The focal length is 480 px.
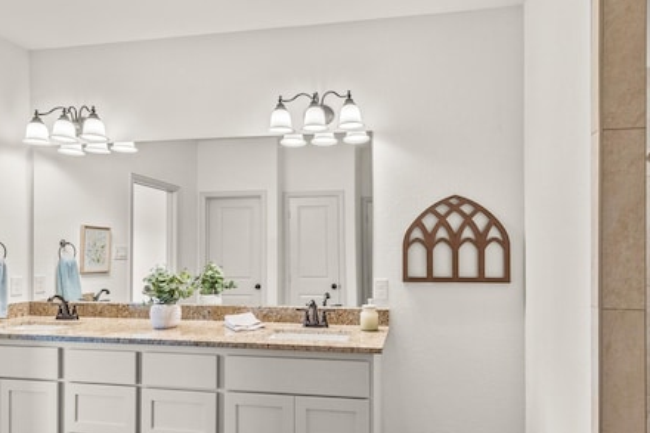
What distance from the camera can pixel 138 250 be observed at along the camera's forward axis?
3.01m

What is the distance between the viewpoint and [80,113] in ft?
10.3

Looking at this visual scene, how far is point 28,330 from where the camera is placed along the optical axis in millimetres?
2648

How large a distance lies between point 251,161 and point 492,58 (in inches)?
57.6

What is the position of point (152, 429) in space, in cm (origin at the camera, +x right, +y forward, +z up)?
(-84, 234, -104)

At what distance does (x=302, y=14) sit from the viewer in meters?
2.74

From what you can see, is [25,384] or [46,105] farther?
[46,105]

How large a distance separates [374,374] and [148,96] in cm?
218

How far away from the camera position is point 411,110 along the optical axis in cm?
272

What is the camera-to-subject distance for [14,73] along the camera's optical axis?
3.15m

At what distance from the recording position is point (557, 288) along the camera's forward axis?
1.96 m

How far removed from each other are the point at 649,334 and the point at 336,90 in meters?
2.04

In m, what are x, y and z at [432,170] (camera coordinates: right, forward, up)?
(0.60, 2.68, 0.25)

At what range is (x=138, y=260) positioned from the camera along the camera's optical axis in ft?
9.86

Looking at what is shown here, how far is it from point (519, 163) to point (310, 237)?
121 centimetres

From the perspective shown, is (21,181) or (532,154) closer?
(532,154)

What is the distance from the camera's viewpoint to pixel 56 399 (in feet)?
8.08

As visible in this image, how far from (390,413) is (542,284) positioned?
43.4 inches

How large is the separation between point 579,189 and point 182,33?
7.89ft

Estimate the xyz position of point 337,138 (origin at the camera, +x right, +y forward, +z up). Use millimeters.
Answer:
(75, 2785, 443)
